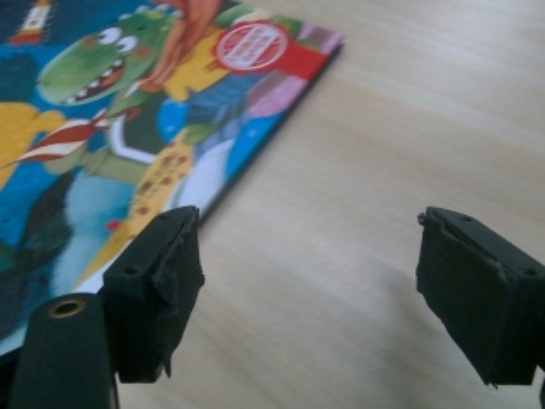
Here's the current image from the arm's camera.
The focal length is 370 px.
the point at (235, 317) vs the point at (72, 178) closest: The point at (235, 317).
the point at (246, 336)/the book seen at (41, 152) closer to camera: The point at (246, 336).
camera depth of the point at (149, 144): 6.5 inches.
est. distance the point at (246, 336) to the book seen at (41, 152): 5.0 inches.
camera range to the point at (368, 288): 4.9 inches.
